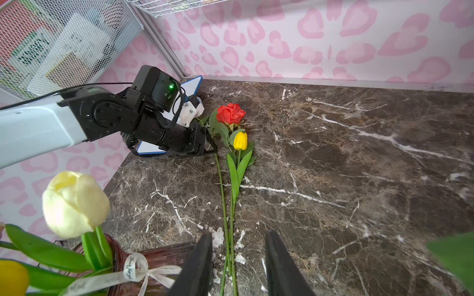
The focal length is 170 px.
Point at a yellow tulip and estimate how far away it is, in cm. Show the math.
Pixel: (241, 139)
Edge pixels: (240, 131), (240, 149)
Apparent size = 149 − 131 = 18 px
Physical size ≈ 4.3 cm
Distance from the camera = focal length × physical size ÷ apparent size = 170 × 4.3 ÷ 18 = 40.6 cm
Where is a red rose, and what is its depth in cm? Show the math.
Pixel: (231, 114)
Edge pixels: (230, 124), (232, 103)
Apparent size = √((232 − 230)² + (124 − 103)²) = 21 px
Physical size ≈ 5.6 cm
Distance from the camera = focal length × physical size ÷ apparent size = 170 × 5.6 ÷ 21 = 45.3 cm
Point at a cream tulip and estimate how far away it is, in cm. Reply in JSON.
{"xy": [76, 207], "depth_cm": 11.2}
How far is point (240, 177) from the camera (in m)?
0.389
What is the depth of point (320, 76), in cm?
47.1
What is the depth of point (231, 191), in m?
0.397
